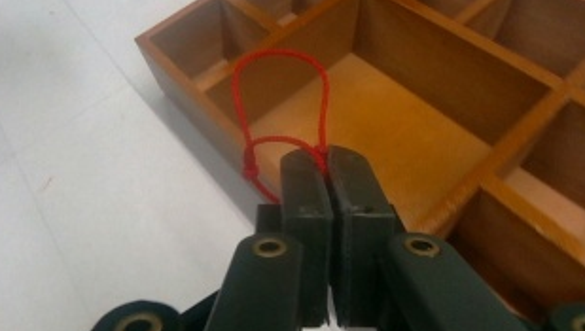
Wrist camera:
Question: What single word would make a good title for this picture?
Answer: Grasp

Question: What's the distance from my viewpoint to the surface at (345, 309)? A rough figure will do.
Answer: 3 inches.

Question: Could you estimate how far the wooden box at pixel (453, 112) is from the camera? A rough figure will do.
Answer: 10 inches.

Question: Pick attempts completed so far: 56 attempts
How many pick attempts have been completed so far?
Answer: 56 attempts

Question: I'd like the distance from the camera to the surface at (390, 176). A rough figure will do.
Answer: 9 inches.

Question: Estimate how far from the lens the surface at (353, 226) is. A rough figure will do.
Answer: 3 inches.

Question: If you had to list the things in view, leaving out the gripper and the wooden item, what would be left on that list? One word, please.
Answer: Cord

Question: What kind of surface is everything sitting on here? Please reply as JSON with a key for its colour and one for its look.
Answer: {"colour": "white", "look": "smooth, with faint lines"}

